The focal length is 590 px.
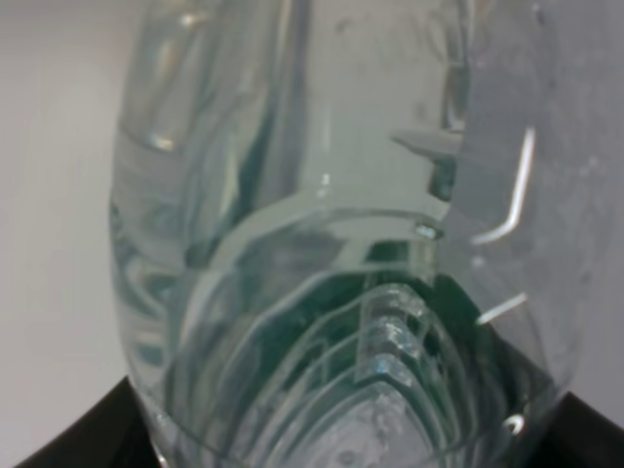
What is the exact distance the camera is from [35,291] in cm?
23.7

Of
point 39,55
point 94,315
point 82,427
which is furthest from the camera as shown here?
point 94,315

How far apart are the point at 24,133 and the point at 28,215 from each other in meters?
0.03

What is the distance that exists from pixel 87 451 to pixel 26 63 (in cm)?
14.6

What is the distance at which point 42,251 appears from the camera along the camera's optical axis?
23.3 centimetres

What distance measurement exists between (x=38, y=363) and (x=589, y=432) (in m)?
0.22

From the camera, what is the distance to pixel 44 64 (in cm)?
20.2

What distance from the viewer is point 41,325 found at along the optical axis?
0.24 metres

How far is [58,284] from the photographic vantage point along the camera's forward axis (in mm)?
246

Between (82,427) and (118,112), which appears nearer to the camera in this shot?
(82,427)

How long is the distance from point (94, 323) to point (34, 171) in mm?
81

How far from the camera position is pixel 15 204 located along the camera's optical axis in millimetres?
215

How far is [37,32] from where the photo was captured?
194 mm

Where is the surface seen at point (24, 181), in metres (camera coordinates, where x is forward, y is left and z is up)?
(0.215, 0.103, 0.020)

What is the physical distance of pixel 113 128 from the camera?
23.8 centimetres

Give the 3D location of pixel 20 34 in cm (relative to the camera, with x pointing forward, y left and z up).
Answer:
(19.0, 9.3, 6.5)
